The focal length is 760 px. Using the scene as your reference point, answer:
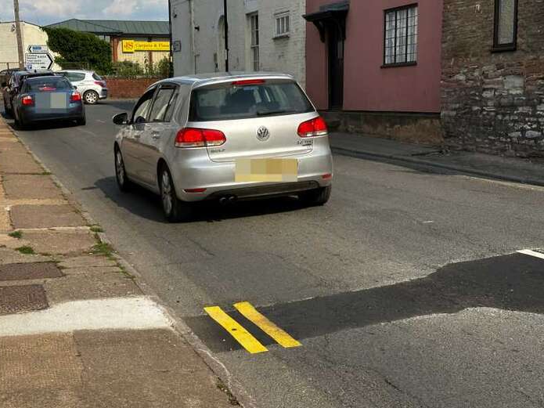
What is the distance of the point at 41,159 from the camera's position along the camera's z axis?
1642 cm

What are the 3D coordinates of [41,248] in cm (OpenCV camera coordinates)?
(-229, 44, 752)

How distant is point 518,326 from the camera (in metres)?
5.07

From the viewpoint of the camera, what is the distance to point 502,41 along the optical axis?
14323mm

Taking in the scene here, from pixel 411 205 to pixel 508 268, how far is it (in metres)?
3.16

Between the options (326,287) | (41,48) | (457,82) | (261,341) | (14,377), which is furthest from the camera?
(41,48)

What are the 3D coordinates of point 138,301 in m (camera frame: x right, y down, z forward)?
(-1.02, 0.74, 5.77)

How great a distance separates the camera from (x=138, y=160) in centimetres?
1023

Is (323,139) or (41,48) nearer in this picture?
(323,139)

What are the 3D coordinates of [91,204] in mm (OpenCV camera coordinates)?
(-2524, 11, 10639)

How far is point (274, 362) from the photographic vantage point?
461cm

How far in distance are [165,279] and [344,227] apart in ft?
8.16

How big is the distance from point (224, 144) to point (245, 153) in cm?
26

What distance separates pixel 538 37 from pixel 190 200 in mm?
7906

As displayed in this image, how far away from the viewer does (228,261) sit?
7.11m

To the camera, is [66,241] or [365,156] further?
[365,156]

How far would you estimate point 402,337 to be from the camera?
4952 millimetres

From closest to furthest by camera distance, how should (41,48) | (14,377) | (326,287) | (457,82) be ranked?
(14,377) → (326,287) → (457,82) → (41,48)

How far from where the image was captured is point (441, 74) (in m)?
16.4

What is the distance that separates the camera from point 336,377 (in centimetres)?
437

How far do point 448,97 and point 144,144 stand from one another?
26.9ft

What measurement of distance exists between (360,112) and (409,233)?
40.6ft

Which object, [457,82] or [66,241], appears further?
[457,82]
